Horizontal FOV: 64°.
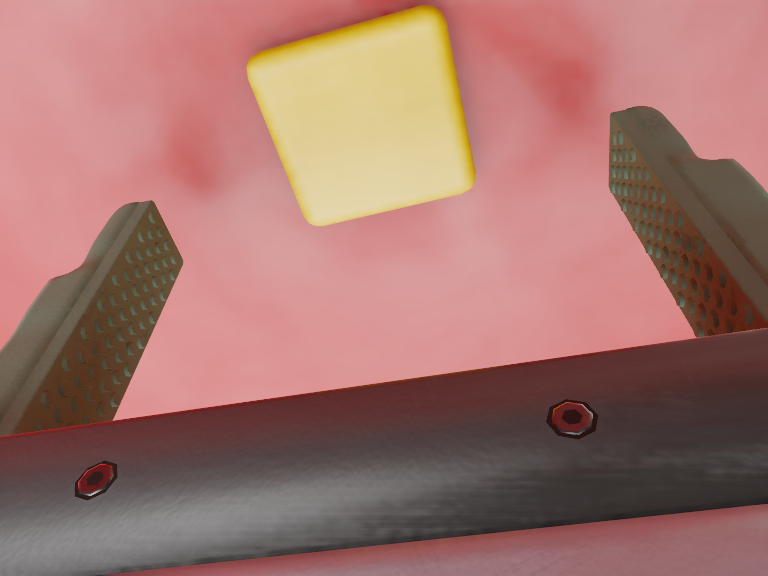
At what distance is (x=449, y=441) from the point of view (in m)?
0.06

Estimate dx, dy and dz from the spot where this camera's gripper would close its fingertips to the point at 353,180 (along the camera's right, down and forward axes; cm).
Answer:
(-0.7, -0.5, 1.1)

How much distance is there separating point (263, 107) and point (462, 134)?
51 millimetres

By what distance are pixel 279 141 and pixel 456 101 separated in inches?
1.81

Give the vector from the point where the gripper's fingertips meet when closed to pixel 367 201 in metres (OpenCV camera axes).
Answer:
(-0.003, 0.000, 0.015)

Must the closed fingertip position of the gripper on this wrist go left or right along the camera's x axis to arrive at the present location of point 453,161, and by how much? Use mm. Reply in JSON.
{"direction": "right", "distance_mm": 19}

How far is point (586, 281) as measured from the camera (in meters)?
0.20

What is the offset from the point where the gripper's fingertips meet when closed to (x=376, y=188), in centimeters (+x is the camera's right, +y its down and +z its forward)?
(-0.1, -0.3, 1.3)

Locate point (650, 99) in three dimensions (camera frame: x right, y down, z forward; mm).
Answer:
(70, -49, 159)

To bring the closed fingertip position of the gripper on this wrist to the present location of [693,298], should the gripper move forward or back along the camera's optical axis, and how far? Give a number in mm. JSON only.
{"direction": "back", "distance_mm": 46}

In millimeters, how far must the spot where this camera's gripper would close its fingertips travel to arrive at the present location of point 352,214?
20

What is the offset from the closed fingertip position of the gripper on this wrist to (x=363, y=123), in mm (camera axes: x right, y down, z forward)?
(-4, -18, 2)

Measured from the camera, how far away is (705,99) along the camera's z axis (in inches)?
6.26

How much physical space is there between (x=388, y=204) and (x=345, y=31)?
0.05m

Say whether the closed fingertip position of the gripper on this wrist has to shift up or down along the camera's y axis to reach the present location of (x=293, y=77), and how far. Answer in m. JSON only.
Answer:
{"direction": "up", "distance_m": 0.027}

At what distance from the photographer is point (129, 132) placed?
165 mm

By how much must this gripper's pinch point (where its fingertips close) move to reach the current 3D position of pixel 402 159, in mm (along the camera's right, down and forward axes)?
(6, -10, 8)

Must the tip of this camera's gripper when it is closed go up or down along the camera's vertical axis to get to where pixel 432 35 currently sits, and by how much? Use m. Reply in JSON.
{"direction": "up", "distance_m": 0.034}

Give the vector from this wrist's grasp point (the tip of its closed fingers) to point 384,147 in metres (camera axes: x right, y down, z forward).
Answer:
(0.001, -0.013, 0.006)

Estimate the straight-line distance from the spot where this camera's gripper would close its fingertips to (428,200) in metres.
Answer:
0.02
